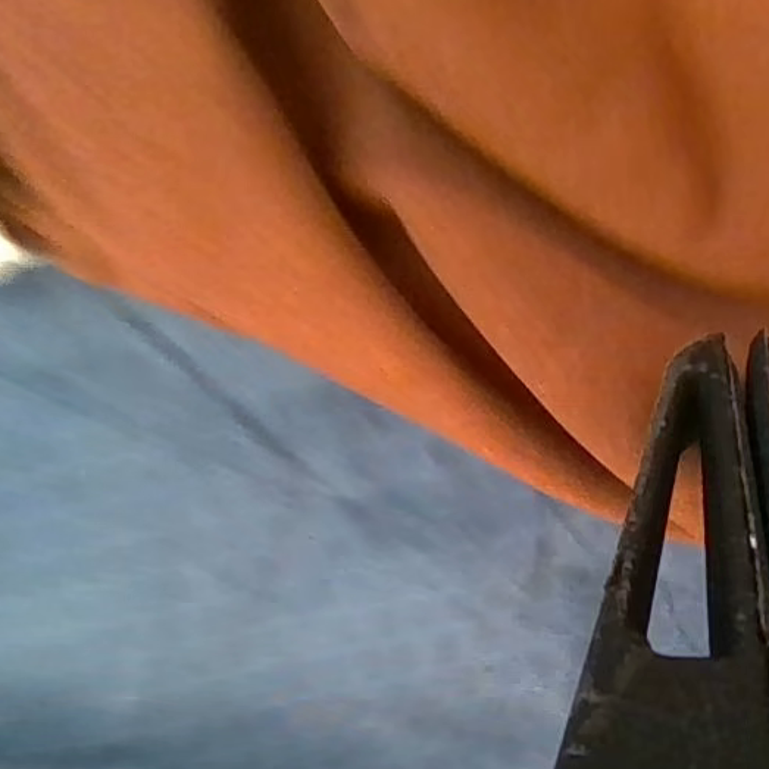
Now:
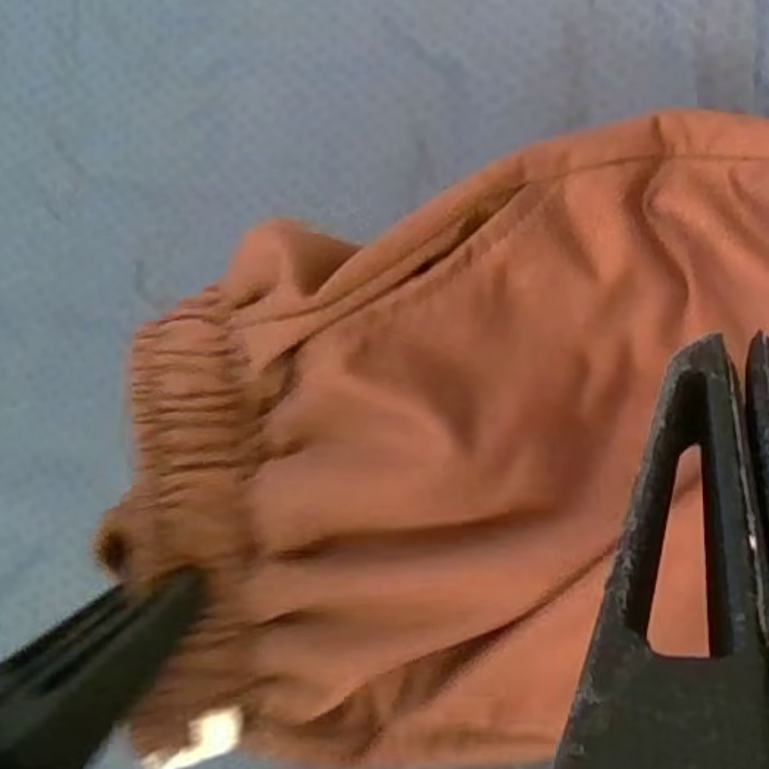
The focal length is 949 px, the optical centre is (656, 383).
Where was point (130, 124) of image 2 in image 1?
out of view
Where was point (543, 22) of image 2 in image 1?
out of view
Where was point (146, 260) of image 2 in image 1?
out of view
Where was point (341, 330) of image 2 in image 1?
out of view
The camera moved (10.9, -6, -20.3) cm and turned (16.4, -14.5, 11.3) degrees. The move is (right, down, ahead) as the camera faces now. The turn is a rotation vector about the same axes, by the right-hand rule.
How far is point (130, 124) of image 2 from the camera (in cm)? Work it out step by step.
In image 1: out of view, so can't triangulate
Estimated depth ~ 42.5 cm
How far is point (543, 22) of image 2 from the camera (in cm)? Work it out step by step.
In image 1: out of view, so can't triangulate
Estimated depth ~ 36.9 cm
